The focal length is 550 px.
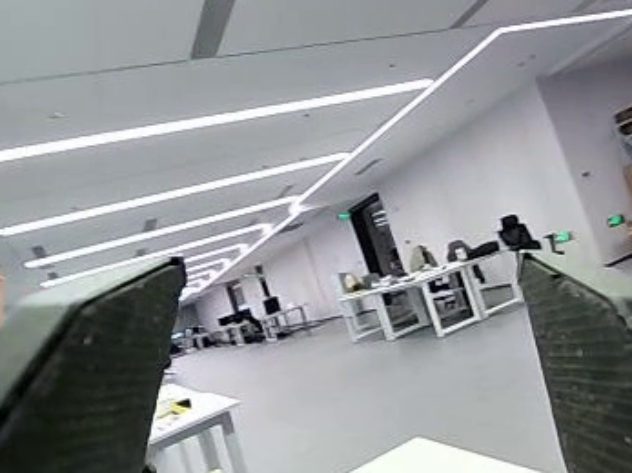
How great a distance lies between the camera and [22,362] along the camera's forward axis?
64 millimetres

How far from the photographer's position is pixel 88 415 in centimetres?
7.2

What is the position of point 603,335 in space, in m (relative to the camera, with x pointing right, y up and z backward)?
(0.037, -0.013, -0.070)

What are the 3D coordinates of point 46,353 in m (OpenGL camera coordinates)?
(-0.031, -0.014, -0.065)

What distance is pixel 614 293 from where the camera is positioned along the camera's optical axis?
2.76 inches

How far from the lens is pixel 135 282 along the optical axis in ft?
0.280

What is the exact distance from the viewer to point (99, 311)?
0.074 metres

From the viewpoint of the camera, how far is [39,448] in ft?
0.208

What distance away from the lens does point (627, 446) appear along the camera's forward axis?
6.6cm

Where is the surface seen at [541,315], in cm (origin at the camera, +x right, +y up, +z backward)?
(3.8, -1.3, -9.2)

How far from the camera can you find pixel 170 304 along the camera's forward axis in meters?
0.098

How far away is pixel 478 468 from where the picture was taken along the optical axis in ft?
2.468
